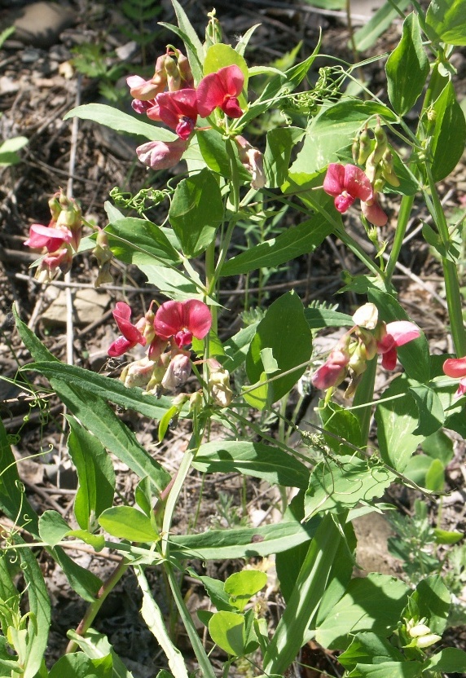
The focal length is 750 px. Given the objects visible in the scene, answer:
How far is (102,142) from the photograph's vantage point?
3.20 metres

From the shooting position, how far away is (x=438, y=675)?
1669 millimetres

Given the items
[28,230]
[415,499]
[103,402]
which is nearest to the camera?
[103,402]

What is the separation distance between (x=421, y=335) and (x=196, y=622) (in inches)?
42.7

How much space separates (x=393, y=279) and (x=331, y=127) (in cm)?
146

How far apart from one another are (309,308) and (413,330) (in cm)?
41

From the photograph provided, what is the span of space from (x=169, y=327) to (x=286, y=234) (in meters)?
0.41

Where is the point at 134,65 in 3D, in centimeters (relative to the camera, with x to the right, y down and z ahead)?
(-44, -122, 337)

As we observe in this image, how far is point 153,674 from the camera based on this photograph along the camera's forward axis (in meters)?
2.01

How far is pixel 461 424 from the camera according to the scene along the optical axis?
1.67 m

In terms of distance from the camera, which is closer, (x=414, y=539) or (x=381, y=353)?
(x=381, y=353)

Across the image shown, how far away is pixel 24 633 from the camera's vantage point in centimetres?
156

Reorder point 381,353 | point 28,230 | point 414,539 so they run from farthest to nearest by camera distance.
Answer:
point 28,230 → point 414,539 → point 381,353

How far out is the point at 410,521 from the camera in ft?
7.35

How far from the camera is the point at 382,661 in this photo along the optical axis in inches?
62.2

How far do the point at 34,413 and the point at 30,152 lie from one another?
3.92ft

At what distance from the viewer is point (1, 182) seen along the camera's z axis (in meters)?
2.97

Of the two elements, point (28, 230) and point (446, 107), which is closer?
point (446, 107)

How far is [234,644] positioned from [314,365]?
3.08ft

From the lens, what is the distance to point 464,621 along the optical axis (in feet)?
6.51

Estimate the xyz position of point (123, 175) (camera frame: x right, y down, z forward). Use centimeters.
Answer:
(-45, -67, 309)

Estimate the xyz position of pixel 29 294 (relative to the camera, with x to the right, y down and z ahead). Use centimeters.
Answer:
(-74, -16, 275)
